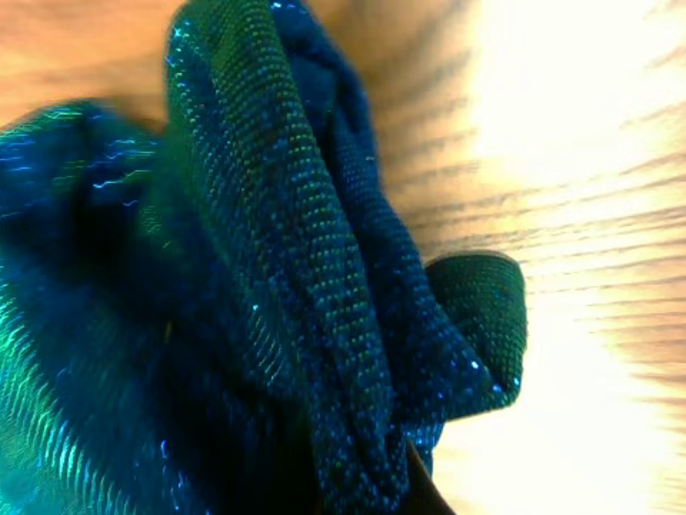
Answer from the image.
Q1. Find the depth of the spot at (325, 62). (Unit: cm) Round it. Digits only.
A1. 12

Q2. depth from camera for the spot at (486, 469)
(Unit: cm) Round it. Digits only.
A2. 18

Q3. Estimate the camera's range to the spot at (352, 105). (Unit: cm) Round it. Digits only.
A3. 13

